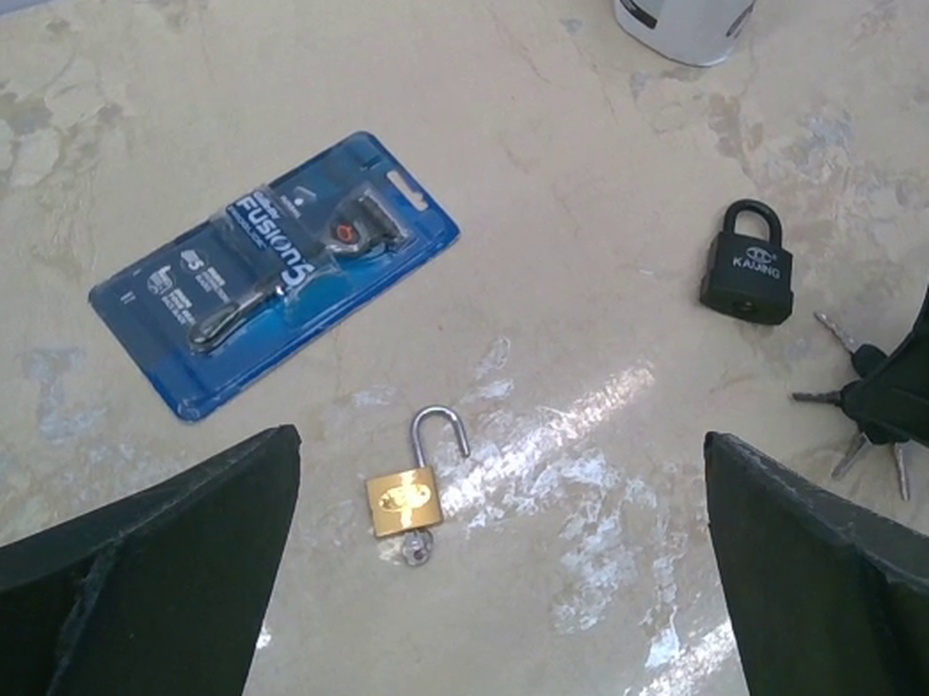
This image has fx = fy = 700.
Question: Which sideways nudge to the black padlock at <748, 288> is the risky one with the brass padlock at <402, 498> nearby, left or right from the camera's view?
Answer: Left.

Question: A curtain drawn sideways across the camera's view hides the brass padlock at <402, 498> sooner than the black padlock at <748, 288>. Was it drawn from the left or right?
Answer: Left.

